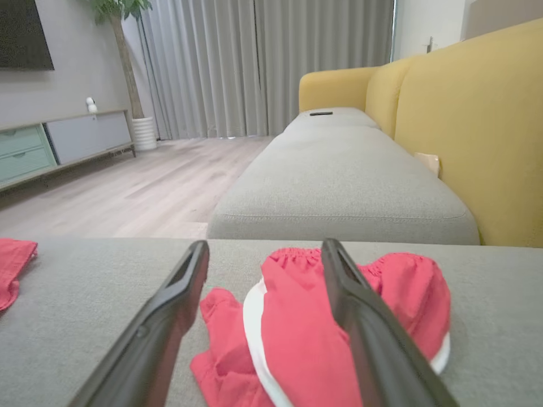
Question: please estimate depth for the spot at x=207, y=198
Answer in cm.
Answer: About 166.6 centimetres.

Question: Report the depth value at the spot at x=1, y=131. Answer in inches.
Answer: About 67.5 inches.

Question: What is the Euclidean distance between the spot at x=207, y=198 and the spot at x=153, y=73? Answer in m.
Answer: About 2.927 metres.

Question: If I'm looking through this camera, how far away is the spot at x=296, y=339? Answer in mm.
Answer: About 149 millimetres.

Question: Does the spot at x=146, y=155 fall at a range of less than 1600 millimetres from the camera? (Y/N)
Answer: N.

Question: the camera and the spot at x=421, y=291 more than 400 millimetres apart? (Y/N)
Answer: N.

